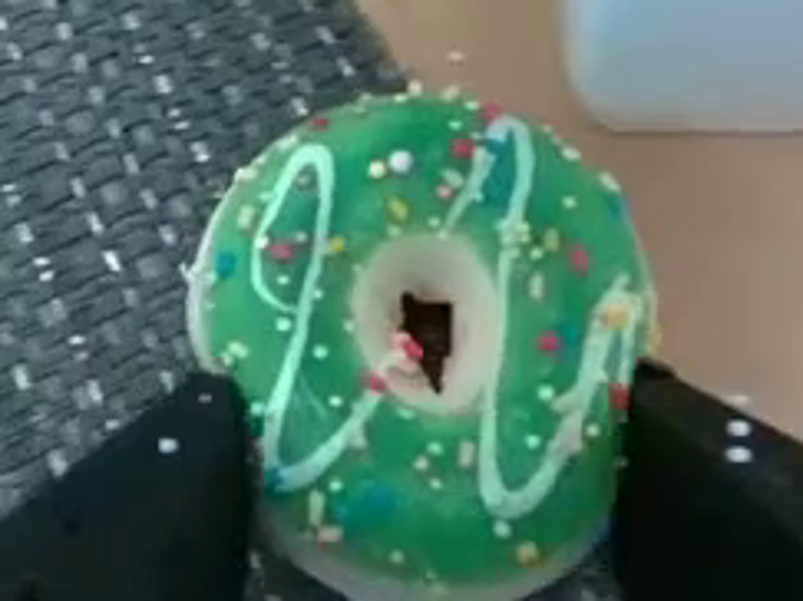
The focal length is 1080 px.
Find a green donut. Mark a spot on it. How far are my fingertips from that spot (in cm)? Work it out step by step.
Where the fingertips would meet: pixel (426, 400), depth ≈ 10.9 cm
Green donut: pixel (437, 473), depth ≈ 9.1 cm
Ahead = object depth - fingertip depth = 9.1 - 10.9 = -1.8 cm
Right of the fingertips ≈ -0.1 cm
Down from the fingertips ≈ 0.3 cm
Total distance = √(ahead² + right² + down²) = √((-1.8)² + (-0.1)² + 0.3²) = 1.8 cm
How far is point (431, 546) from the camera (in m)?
0.091
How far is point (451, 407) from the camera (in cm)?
9.2
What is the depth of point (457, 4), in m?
0.136
